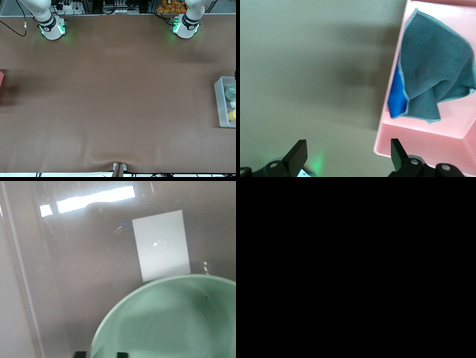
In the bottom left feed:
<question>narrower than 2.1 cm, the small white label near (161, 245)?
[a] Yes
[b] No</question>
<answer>b</answer>
